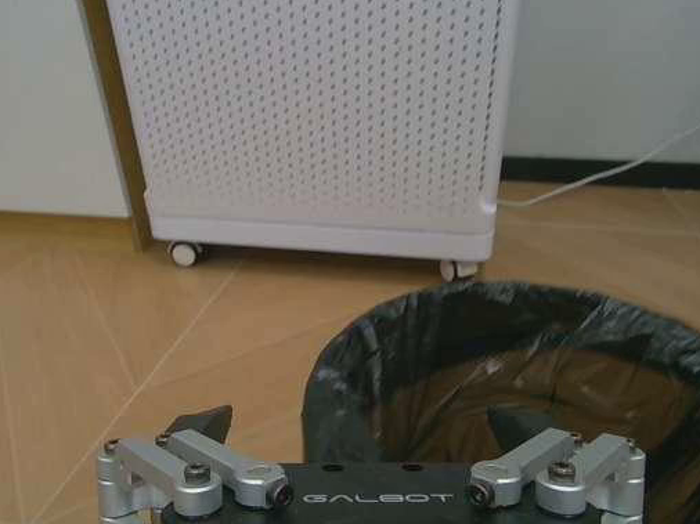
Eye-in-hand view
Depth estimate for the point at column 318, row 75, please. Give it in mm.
Around 742 millimeters.
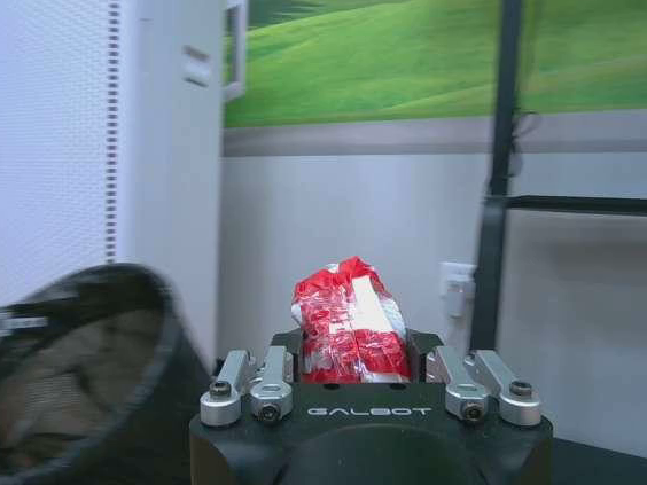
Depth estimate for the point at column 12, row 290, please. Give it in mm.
Around 974 millimeters.
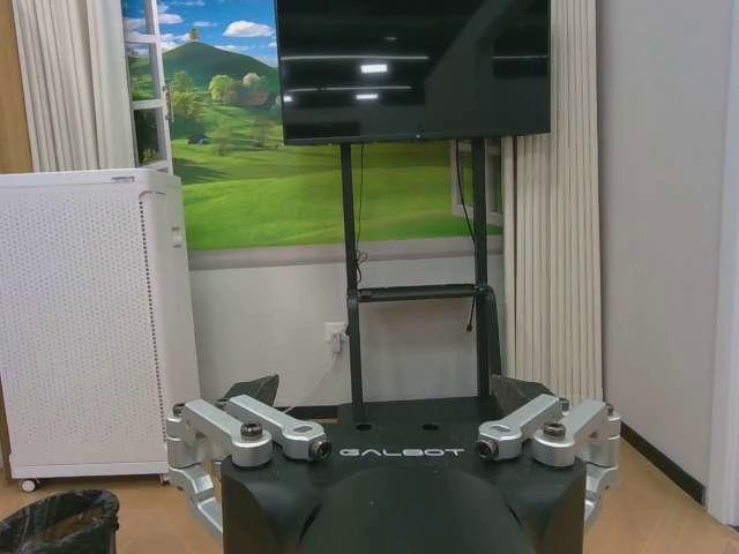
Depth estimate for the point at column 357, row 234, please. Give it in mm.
Around 1923 millimeters.
